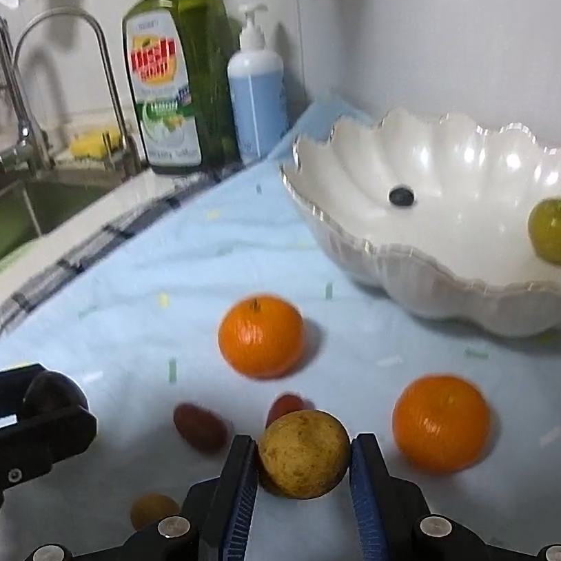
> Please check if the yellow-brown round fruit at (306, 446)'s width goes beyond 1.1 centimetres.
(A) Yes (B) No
A
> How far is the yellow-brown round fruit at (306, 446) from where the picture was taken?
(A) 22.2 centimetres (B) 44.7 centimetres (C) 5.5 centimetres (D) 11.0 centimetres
D
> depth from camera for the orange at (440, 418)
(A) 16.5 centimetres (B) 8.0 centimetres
A
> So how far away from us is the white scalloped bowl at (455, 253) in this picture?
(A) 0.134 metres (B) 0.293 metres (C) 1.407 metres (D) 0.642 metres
B
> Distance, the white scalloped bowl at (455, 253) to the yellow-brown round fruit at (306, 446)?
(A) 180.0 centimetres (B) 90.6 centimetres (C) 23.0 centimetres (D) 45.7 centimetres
C
